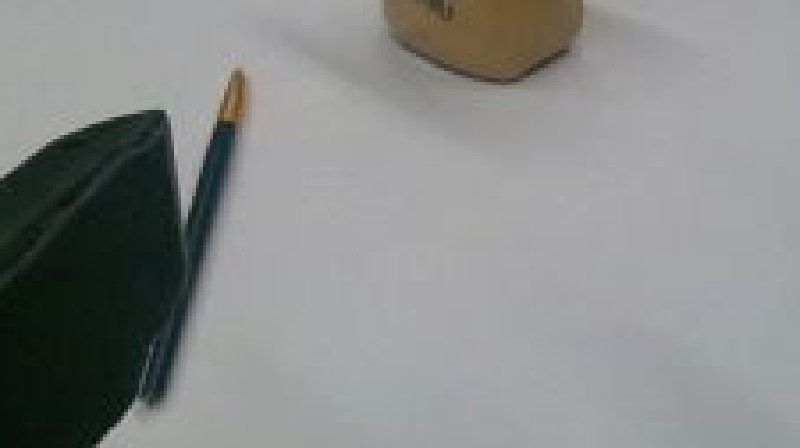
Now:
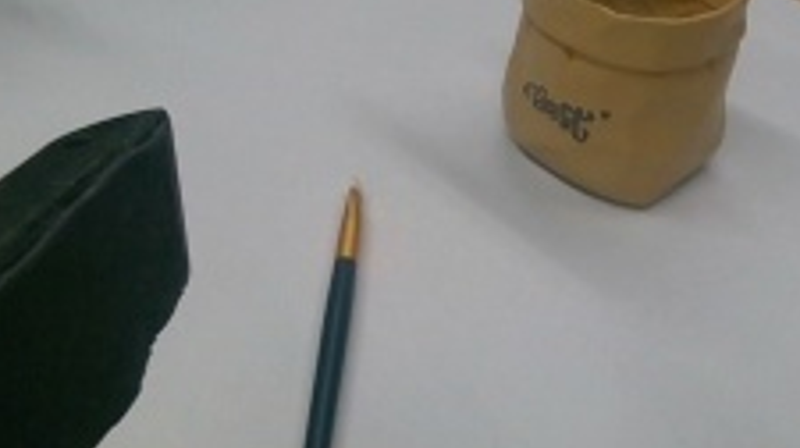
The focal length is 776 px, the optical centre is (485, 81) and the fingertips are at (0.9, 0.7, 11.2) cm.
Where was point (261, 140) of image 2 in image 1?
[153, 44]
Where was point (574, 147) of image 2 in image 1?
[441, 27]
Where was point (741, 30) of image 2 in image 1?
out of view
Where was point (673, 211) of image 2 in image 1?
[538, 85]
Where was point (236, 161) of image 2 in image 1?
[129, 61]
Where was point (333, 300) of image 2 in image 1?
[210, 156]
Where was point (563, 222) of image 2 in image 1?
[435, 95]
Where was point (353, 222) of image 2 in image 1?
[235, 95]
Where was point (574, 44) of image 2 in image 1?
out of view
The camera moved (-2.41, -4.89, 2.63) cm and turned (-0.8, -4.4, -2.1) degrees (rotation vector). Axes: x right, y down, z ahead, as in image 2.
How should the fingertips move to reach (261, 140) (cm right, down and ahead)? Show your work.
In image 1: (153, 44)
Lens distortion: small
With the camera's turn undone = (153, 44) rotated by (0.8, 4.4, 2.1) degrees = (223, 24)
Disparity in y = 24 - 140 = -116 px
Pixels from centre = 24 - 81 = -57 px
Depth = (focal length * move down - pixels from centre * move ahead) / disparity = (776 * (-4.89) - (-57) * 2.63) / (-116) = (-3794.64 - (-149.91)) / (-116) = -3644.73 / (-116) = 31.4 cm
Right of the camera = (x - centre x) * depth / focal length = (261 - 485) * 31.4 / 776 = -9.1 cm
Down from the camera = (y - centre y) * depth / focal length = (140 - 81) * 31.4 / 776 = 2.4 cm
Offset = (right, down, depth) - fingertips = (-9.1, 2.4, 31.4) - (0.9, 0.7, 11.2) = (-10.0, 1.7, 20.2) cm
Would the fingertips close on that exact spot? no
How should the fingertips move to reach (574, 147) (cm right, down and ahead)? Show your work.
In image 1: (441, 27)
Lens distortion: small
With the camera's turn undone = (441, 27) rotated by (0.8, 4.4, 2.1) degrees = (503, 16)
Disparity in y = 16 - 147 = -131 px
Pixels from centre = 16 - 81 = -65 px
Depth = (focal length * move down - pixels from centre * move ahead) / disparity = (776 * (-4.89) - (-65) * 2.63) / (-131) = (-3794.64 - (-170.95)) / (-131) = -3623.69 / (-131) = 27.7 cm
Right of the camera = (x - centre x) * depth / focal length = (574 - 485) * 27.7 / 776 = 3.2 cm
Down from the camera = (y - centre y) * depth / focal length = (147 - 81) * 27.7 / 776 = 2.4 cm
Offset = (right, down, depth) - fingertips = (3.2, 2.4, 27.7) - (0.9, 0.7, 11.2) = (2.3, 1.7, 16.5) cm
Would the fingertips close on that exact spot? no
